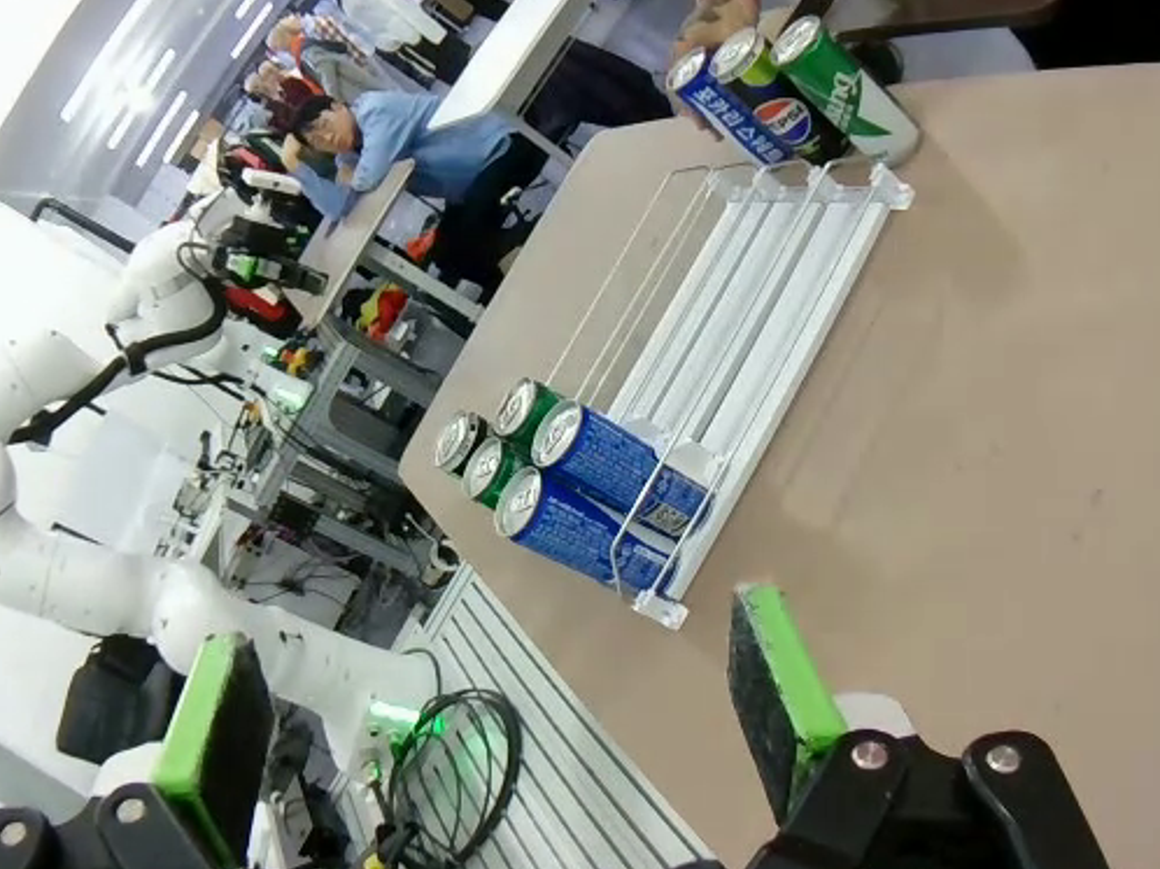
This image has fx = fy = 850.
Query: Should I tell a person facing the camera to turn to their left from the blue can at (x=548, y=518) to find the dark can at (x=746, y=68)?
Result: Yes
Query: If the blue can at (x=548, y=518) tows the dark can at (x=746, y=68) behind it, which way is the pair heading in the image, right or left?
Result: Left
